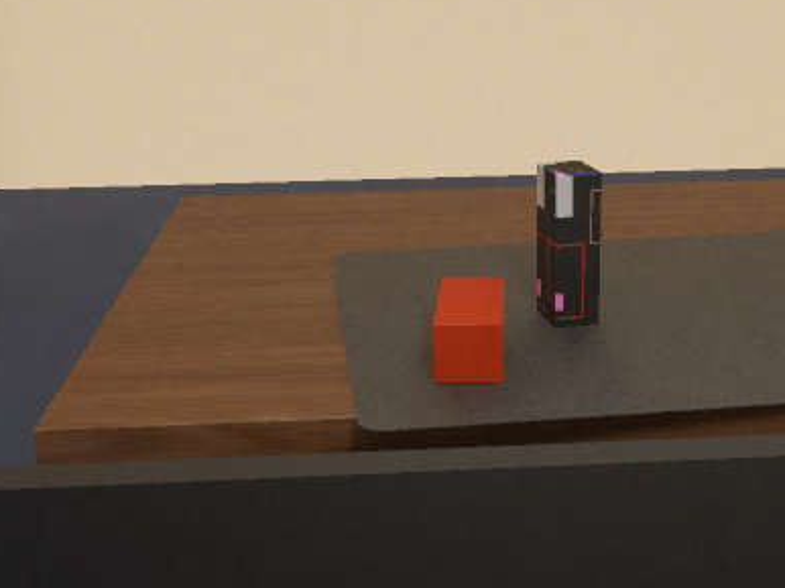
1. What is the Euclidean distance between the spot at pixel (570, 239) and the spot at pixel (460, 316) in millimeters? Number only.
134
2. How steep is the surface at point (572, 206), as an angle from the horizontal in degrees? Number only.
90
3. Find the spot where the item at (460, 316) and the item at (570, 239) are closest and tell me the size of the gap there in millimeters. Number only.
39
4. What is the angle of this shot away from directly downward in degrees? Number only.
73
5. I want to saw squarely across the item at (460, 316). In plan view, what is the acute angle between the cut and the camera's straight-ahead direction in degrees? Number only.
85
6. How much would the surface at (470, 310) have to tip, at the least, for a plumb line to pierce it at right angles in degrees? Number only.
0
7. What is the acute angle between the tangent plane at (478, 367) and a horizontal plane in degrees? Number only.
90
